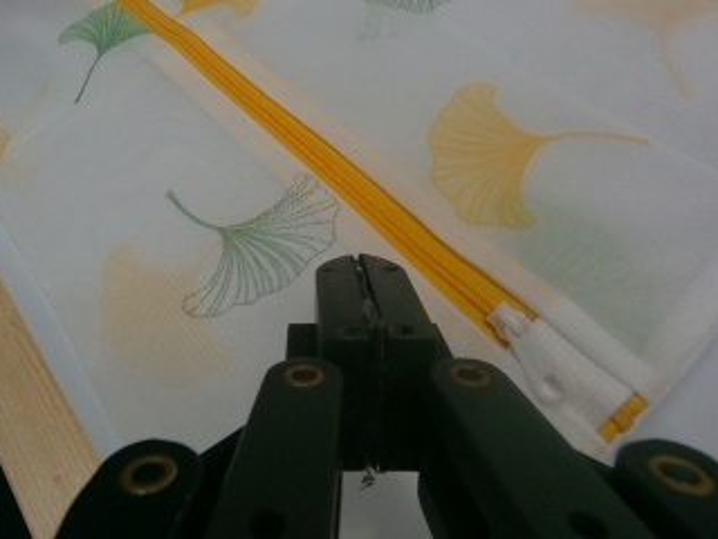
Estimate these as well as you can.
Input: Camera-to-white zipper slider at column 519, row 333 range?
Output: ~4.8 inches.
Input: Pixel column 452, row 32 closer than 10 inches to the lens?
Output: Yes.
Input: Which object lies further away from the lens, pixel column 54, row 144 or pixel column 351, row 252?
Output: Pixel column 54, row 144.
Input: From the camera, how far is pixel column 409, row 133?
Output: ~6.1 inches.
Input: Between pixel column 373, row 266 and pixel column 425, row 351, which is nearer the lens?
Output: Pixel column 425, row 351.
Input: Estimate the distance from the camera to pixel column 290, row 176.
Output: ~6.0 inches.
Input: How far are pixel column 351, row 252 and the white zipper slider at column 519, row 333 from each other?
Output: ~1.9 inches.
Input: Estimate the distance that separates pixel column 373, row 266 and pixel column 409, row 133.
Output: ~2.8 inches.
